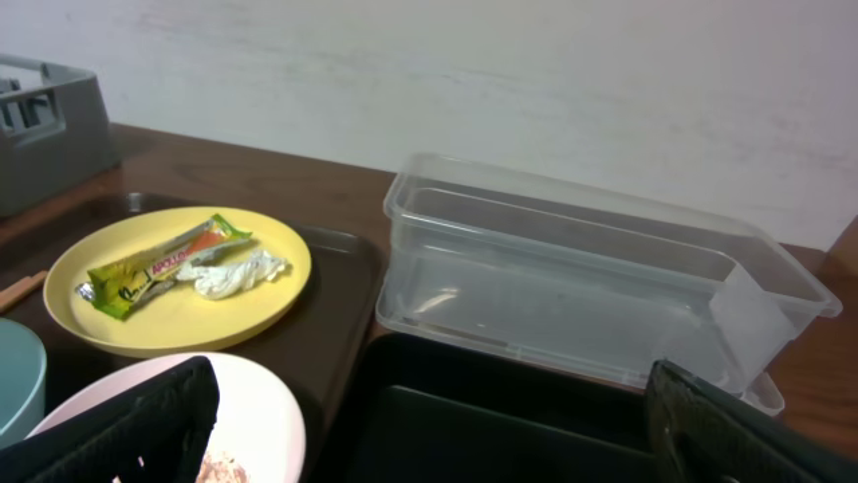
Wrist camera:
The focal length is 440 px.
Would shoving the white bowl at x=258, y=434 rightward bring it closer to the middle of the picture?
Yes.
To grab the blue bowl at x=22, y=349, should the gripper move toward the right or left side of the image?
Left.
